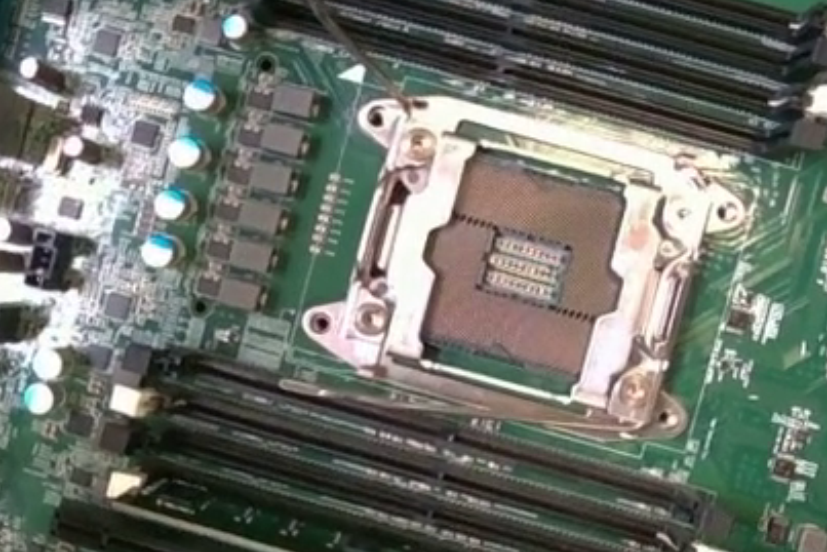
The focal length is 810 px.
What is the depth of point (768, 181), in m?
0.210
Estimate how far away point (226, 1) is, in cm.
21.5
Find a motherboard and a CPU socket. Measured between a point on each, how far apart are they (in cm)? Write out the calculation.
Motherboard: at (390, 226), depth ≈ 21.1 cm
CPU socket: at (526, 257), depth ≈ 21.2 cm
Offset in the image plane ≈ 3.6 cm
Depth offset = 21.2 − 21.1 = 0.1 cm
Straight-line distance = √(offset in the image plane² + depth offset²) = √(3.6² + 0.1²) = 3.6 cm
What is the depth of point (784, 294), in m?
0.210
